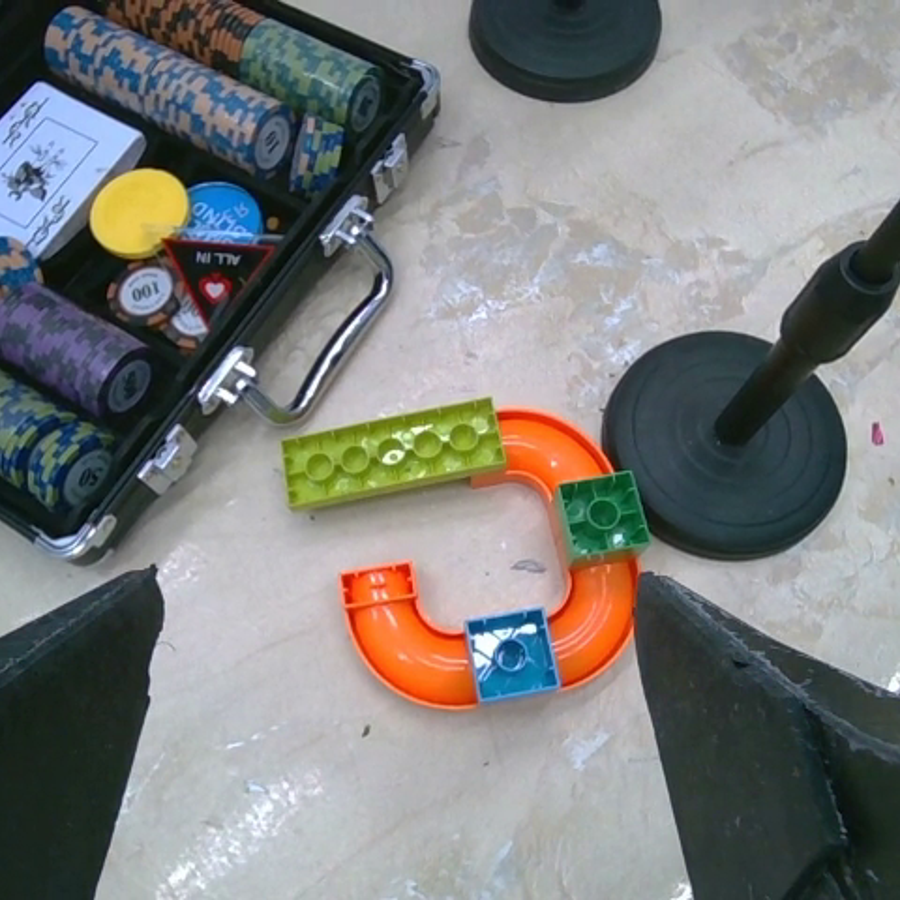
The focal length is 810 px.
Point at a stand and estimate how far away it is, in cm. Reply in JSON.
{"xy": [563, 47], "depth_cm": 44.5}
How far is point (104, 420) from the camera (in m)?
0.354
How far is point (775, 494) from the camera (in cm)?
35.5
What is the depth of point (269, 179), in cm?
41.6
